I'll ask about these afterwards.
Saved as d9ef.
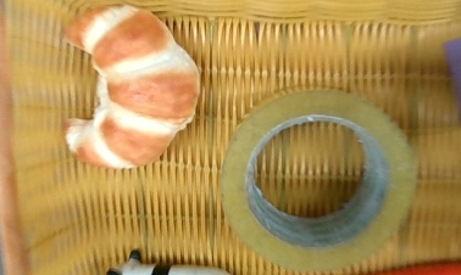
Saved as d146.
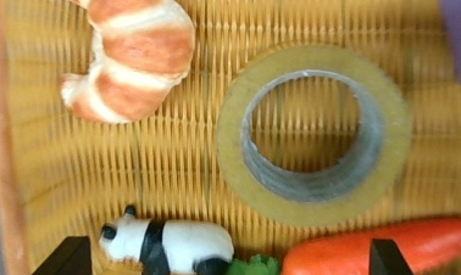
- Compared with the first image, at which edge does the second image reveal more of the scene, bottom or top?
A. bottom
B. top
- A
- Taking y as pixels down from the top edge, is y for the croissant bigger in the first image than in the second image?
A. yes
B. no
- A
